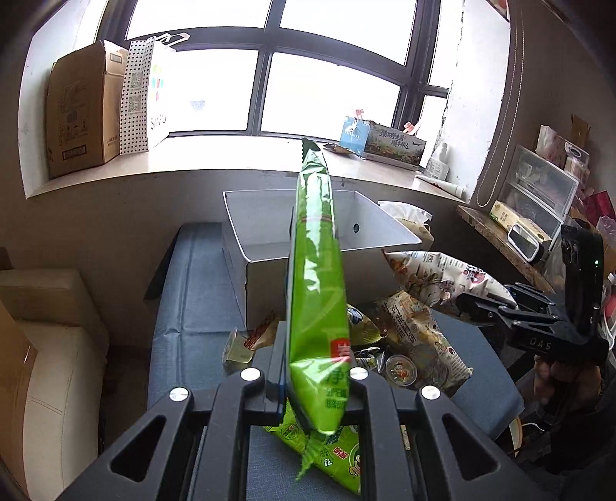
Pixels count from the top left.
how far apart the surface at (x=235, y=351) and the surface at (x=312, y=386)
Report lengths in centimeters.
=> 21.5 cm.
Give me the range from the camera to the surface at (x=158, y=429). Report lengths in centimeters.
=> 4.8 cm.
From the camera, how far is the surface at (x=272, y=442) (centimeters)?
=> 20.2 cm.
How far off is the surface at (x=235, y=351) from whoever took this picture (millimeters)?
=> 258 mm.
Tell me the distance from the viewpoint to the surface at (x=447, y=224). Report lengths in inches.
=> 29.0 in.
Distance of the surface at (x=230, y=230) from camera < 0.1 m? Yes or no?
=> No.
